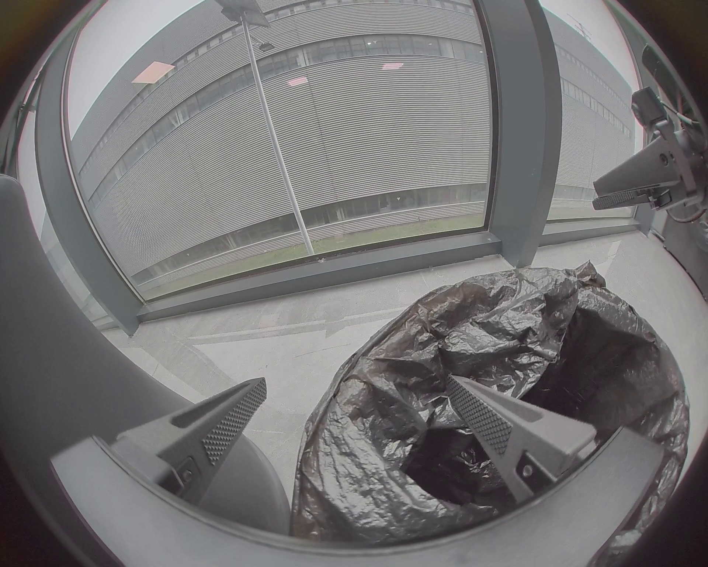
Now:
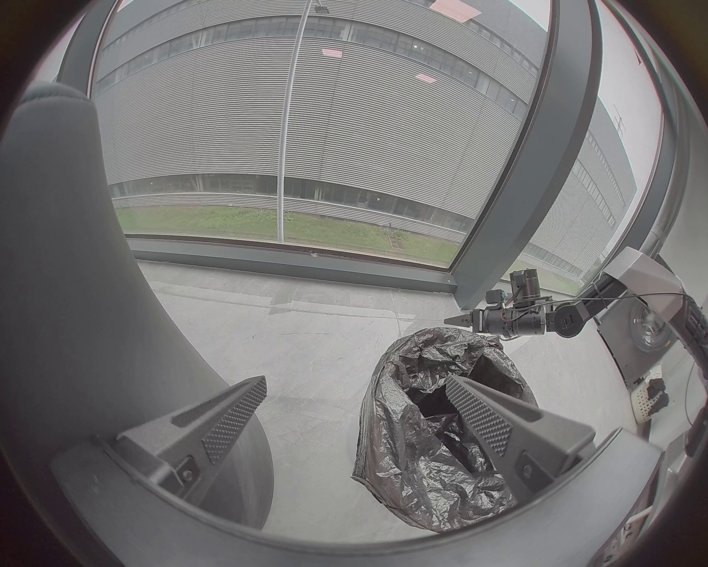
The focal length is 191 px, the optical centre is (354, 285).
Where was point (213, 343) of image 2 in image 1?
[230, 379]
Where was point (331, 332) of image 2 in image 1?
[356, 341]
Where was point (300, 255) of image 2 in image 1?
[309, 265]
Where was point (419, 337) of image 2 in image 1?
[432, 307]
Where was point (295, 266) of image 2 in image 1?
[304, 278]
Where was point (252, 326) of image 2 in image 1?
[266, 353]
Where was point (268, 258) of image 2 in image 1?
[276, 279]
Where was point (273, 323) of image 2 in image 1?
[288, 346]
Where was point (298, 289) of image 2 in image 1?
[313, 302]
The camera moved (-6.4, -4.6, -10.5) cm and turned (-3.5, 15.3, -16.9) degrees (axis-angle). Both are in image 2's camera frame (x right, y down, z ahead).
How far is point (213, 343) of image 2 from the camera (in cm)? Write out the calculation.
In image 1: (230, 379)
Lens distortion: too large to triangulate
Estimated depth ≈ 35.8 cm
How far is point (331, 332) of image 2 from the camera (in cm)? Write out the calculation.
In image 1: (356, 341)
Lens distortion: small
With the camera's turn undone = (356, 341) rotated by (3.5, -15.3, 16.9) degrees = (290, 321)
Shift in x = 290 - 331 = -41 px
Pixels from centre = 290 - 354 = -64 px
Depth = (focal length × move right - pixels from centre × move ahead) / shift = (191 × (-6.4) - (-64) × (-10.5)) / (-41) = (-1222.4 - 672) / (-41) = -1894.4 / (-41) = 46.2 cm
